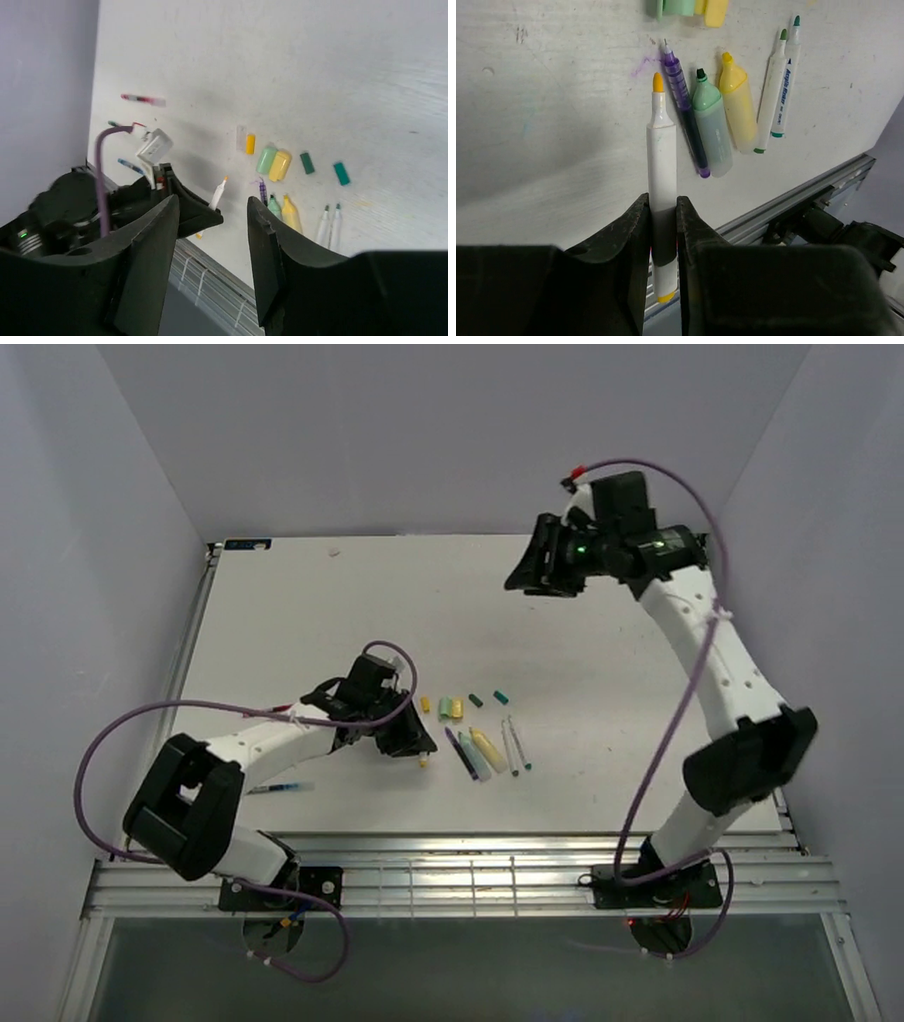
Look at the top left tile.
Q1. Measure how far the small yellow cap at pixel (x=249, y=144) is from the gripper's fingertips.
A1. 30.4 centimetres.

Q2. How much does the wrist need to advance for the fingertips to be even with the green cap at pixel (x=266, y=159)?
A2. 19.5 centimetres.

Q3. How far is the fatter yellow cap at pixel (x=279, y=166) laterally from where the fingertips are?
A3. 8.7 centimetres to the right.

Q4. From the jaws, how far left or right is the green cap at pixel (x=266, y=159)?
A4. 6.9 centimetres to the right.

